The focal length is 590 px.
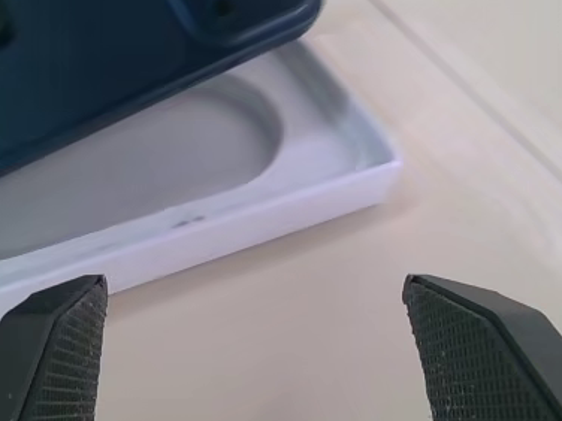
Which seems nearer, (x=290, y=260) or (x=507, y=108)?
(x=290, y=260)

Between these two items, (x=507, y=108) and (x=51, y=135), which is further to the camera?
(x=507, y=108)

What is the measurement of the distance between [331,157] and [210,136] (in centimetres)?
4.5

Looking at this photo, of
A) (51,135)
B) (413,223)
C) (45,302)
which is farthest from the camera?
(413,223)

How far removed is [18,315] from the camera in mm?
73

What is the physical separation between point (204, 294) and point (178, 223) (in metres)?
0.02

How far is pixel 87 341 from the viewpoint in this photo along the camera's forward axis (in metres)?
0.09

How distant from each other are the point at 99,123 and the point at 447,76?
17.4 cm

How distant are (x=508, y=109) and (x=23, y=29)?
20.0cm

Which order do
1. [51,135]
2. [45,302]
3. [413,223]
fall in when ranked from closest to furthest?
1. [45,302]
2. [51,135]
3. [413,223]

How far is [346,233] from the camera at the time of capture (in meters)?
0.20

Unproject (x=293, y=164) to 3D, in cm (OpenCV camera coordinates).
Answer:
(0.4, -1.6, 21.4)

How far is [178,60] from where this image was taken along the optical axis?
0.528ft

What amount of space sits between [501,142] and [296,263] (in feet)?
0.37

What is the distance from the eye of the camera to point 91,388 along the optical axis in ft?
0.28

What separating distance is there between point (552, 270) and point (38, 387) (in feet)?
0.63

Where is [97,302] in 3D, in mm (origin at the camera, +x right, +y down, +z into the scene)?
(-30, 15, 94)

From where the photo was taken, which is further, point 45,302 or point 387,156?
point 387,156

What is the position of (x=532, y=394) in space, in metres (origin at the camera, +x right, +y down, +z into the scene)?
(0.028, 0.021, 0.068)

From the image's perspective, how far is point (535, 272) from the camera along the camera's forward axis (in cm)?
21.0

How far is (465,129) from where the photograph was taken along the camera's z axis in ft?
0.83

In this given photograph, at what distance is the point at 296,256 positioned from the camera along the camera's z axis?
190mm

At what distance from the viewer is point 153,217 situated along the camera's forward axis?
18.0 cm
